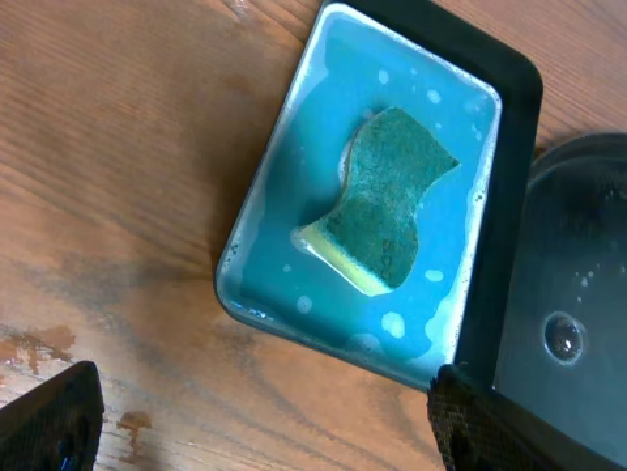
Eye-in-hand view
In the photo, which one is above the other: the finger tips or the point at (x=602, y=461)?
the finger tips
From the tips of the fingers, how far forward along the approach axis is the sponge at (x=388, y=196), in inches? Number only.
7.4
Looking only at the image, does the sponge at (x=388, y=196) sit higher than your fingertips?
yes
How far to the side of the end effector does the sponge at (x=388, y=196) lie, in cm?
7.9 to the right
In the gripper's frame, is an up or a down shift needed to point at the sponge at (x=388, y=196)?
down
